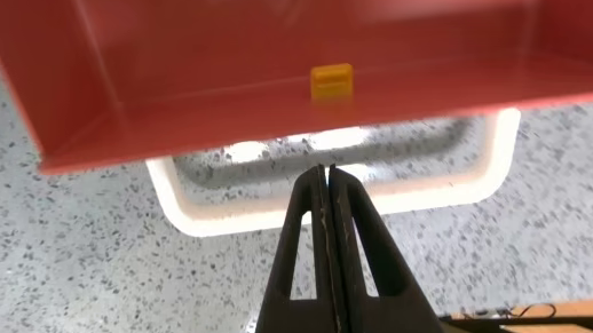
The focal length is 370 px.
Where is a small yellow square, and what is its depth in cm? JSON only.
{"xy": [331, 77], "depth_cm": 12.9}
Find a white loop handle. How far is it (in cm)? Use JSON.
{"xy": [425, 192], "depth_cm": 16.2}
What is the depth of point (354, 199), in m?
0.103
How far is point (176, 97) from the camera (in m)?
0.165
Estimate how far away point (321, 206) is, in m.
0.101
